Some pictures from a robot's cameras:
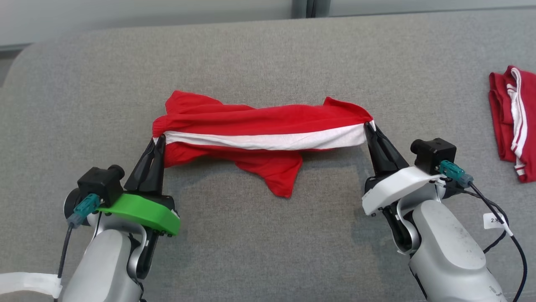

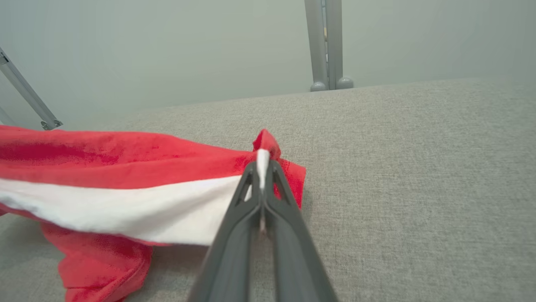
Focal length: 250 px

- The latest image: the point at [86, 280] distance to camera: 0.15 m
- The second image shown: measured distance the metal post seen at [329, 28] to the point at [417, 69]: 0.23 m
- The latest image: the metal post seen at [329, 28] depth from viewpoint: 0.57 m
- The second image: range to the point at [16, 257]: 0.21 m
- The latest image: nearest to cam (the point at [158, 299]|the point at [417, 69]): The point at [158, 299]
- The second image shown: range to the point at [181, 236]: 0.13 m
